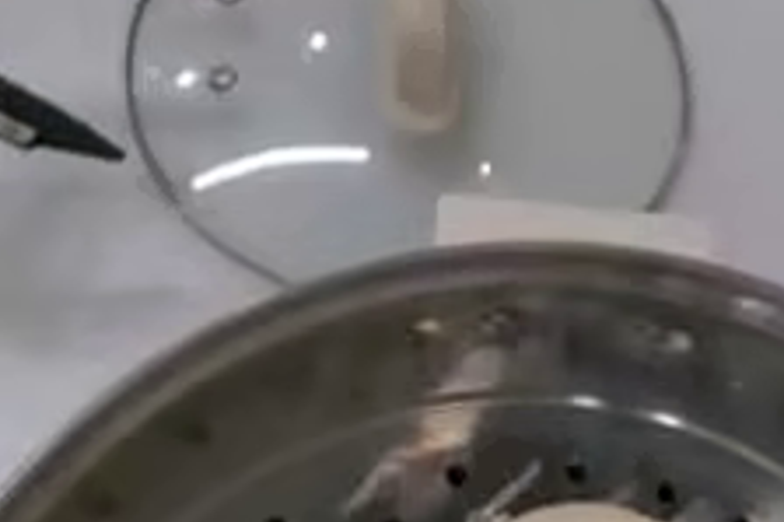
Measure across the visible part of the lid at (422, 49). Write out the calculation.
True size ≈ 28.2 cm
Endpoints: (129, 109), (661, 1)
Apparent size = √((661 - 129)² + (109 - 1)²) = 543 px
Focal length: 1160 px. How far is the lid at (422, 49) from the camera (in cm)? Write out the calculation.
Distance = focal length × true size / apparent size = 1160 × 28.2 / 543 = 60.2 cm
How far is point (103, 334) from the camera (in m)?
0.504
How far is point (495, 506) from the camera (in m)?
0.334
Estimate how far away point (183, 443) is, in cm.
28.9
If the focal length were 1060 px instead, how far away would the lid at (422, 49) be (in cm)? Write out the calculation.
Distance = focal length × true size / apparent size = 1060 × 28.2 / 543 = 55.0 cm
